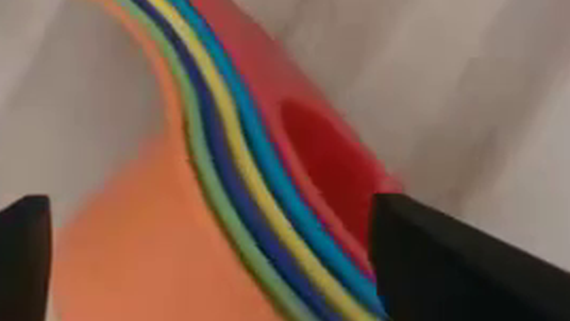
Input: Is the spot at pixel (281,296) at less than 7.7in from the camera? Reply YES or NO.
Output: YES
Input: From this vantage point, how far off is the spot at pixel (135,154), in inches? Roughly is fine.
Output: 9in
Input: how far between the spot at pixel (90,149) and the spot at pixel (460,20)
(Unit: inches) Roughly is fine.
Output: 5in
Input: What's the distance from my viewpoint to the spot at pixel (90,149), in inches? Roughly is fine.
Output: 9in
Input: please estimate depth for the spot at pixel (390,130)
(Unit: inches) Roughly is fine.
Output: 8in
Input: Give an estimate of the distance between the spot at pixel (281,296) and the spot at pixel (390,130). (Unit: inches) Roughly is fine.
Output: 4in
Input: Tell me the distance from the camera to the spot at pixel (460,20). (Unit: inches) Roughly is fine.
Output: 8in
Input: Distance of the spot at pixel (454,100) from the lens, in inches? Roughly is fine.
Output: 8in
